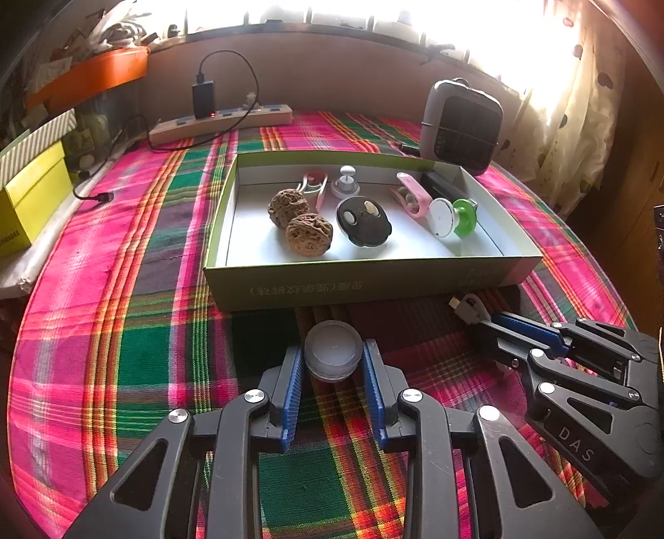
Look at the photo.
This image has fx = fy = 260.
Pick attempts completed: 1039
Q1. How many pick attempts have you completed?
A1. 1039 pick attempts

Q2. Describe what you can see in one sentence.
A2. My gripper jaws are around a small round whitish item above a table with a bright plaid cloth, where an open box of small objects sits, with another black gripper to the right and a window behind.

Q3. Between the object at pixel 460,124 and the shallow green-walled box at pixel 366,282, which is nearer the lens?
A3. the shallow green-walled box

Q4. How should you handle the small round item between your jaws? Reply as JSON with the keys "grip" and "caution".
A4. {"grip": "close both jaws evenly on its opposite sides", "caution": "use light force so it doesn't slip out or get crushed"}

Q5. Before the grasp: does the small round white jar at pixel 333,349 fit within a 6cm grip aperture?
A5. yes

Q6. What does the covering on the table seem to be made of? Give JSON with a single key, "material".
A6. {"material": "woven fabric"}

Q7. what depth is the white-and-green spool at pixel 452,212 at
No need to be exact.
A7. 18cm

